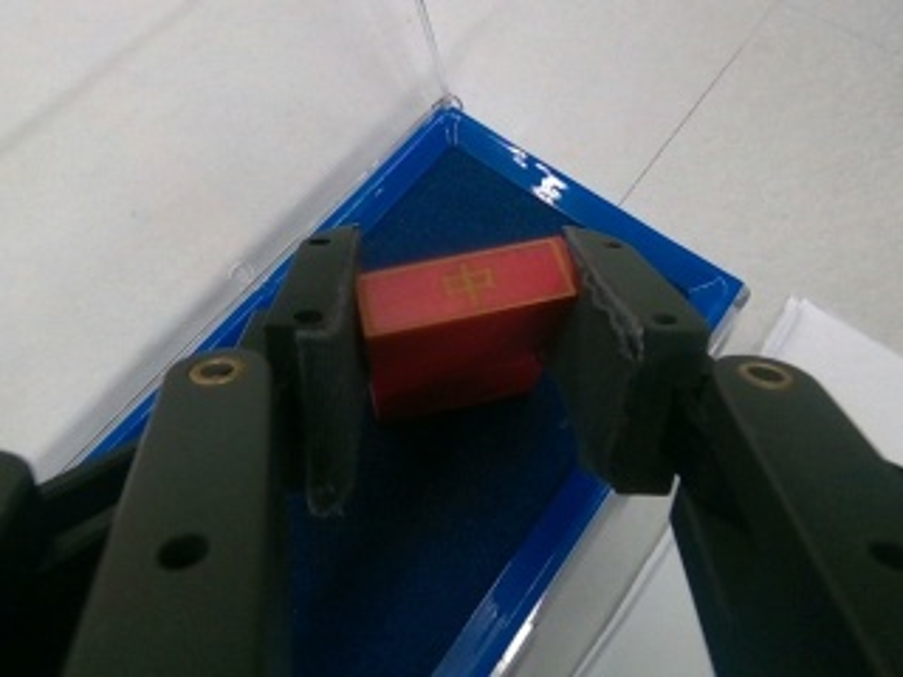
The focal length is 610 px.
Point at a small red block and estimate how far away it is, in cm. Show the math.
Position in the image: (461, 320)
Edges: (369, 347), (569, 309)
Span in pixels = √((569 − 369)² + (347 − 309)²) = 204 px
Actual span ≈ 2.9 cm
Distance = focal length × actual span ÷ span in pixels = 610 × 2.9 ÷ 204 = 8.7 cm
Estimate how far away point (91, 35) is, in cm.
18.4
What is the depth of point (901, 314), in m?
0.148
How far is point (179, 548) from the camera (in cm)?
5.1
